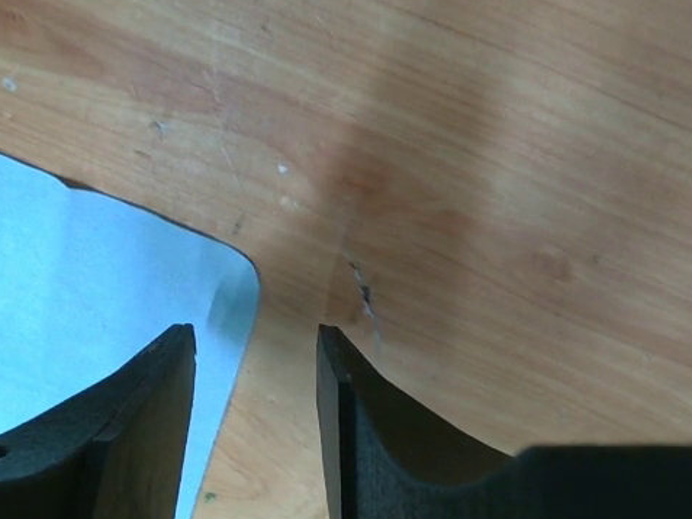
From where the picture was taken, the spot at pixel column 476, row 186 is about 13.8 centimeters away.
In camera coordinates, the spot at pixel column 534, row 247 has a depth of 14.2 centimeters.
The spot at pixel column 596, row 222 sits 13.8 centimeters from the camera.
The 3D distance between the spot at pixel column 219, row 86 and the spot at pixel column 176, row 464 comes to 8.0 centimeters.
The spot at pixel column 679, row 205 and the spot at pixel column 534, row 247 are 2.9 centimeters apart.
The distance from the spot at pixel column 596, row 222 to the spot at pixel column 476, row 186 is 2.6 centimeters.
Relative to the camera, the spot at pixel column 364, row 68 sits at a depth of 13.1 centimeters.
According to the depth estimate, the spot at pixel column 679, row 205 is 13.5 centimeters from the camera.
